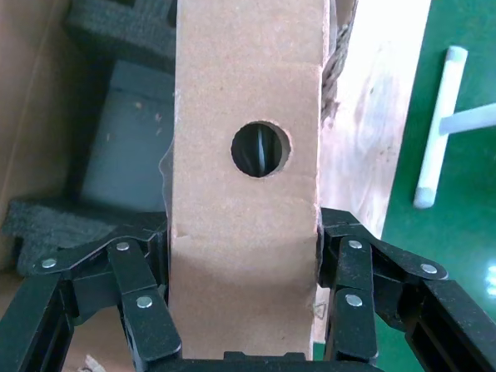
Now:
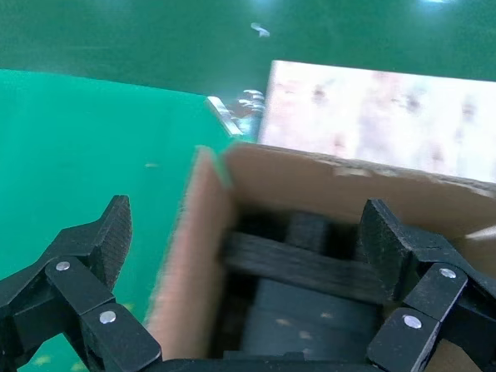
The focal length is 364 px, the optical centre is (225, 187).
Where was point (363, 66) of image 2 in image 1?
out of view
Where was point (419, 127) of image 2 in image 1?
out of view
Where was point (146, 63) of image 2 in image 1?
out of view
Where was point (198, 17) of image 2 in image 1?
out of view
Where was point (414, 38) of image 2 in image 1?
out of view
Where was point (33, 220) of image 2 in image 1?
out of view
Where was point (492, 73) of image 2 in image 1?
out of view
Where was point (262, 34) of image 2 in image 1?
out of view
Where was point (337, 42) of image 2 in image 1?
out of view
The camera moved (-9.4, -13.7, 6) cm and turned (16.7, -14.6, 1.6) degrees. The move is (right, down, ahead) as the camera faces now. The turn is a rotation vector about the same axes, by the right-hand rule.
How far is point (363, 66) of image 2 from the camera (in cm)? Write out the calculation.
In image 1: out of view, so can't triangulate
Depth by eye ≈ 53.8 cm
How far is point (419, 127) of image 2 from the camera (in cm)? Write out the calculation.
In image 1: out of view, so can't triangulate
Depth by eye ≈ 49.5 cm
